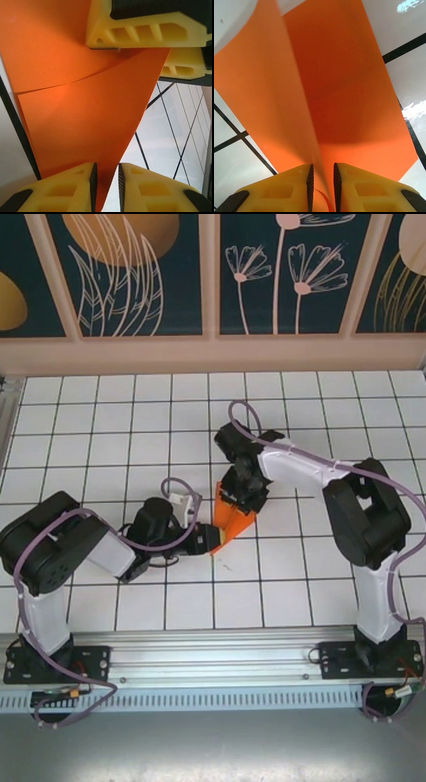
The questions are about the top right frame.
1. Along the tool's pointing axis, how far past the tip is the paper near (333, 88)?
0.018 m
